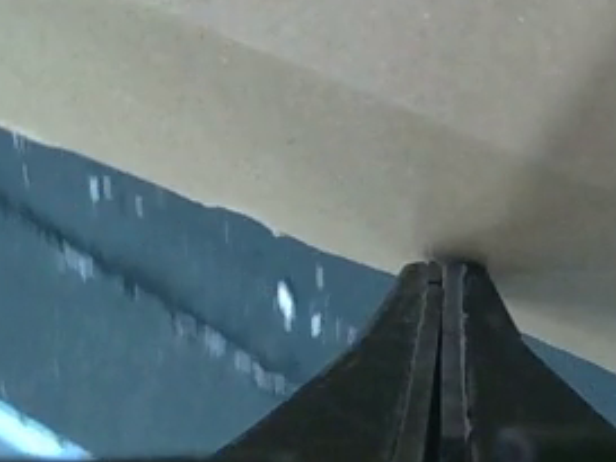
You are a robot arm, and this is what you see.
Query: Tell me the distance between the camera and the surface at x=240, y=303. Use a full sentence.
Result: The depth of the surface at x=240, y=303 is 209 mm.
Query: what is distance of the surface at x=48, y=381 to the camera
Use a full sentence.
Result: The estimated depth of the surface at x=48, y=381 from the camera is 239 mm.
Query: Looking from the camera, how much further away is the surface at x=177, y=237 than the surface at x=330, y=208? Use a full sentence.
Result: The camera's distance to the surface at x=177, y=237 is greater than its distance to the surface at x=330, y=208 by 33 mm.
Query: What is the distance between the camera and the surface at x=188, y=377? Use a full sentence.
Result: Relative to the camera, the surface at x=188, y=377 sits at a depth of 223 mm.
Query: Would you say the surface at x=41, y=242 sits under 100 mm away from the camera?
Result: nope
